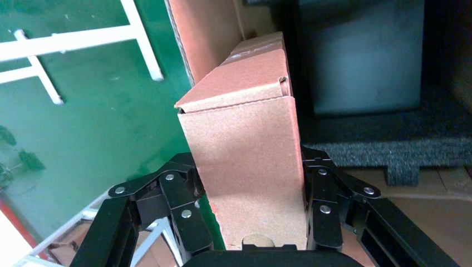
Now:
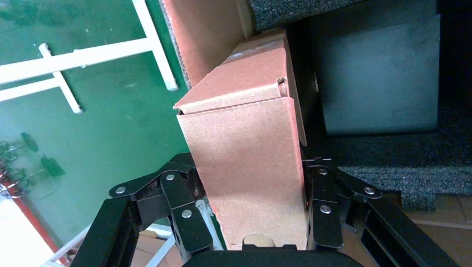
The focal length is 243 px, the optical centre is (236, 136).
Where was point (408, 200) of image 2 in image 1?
[394, 175]
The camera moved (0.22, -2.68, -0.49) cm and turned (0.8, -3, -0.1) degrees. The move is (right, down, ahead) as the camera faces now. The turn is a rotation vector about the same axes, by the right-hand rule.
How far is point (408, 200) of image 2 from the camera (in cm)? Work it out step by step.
Same point in image 1: (394, 175)
Lens distortion: small
Without the rotation = (394, 175) rotated by (-0.8, 3, 0.1) degrees = (413, 180)
Shift in y = 180 - 200 = -20 px
Pixels from centre = 180 - 136 = 44 px
Depth = (focal length · move down - pixels from centre · move ahead) / shift = (243 · (-2.68) - 44 · (-0.49)) / (-20) = (-651.24 - (-21.56)) / (-20) = -629.68 / (-20) = 31.5 cm
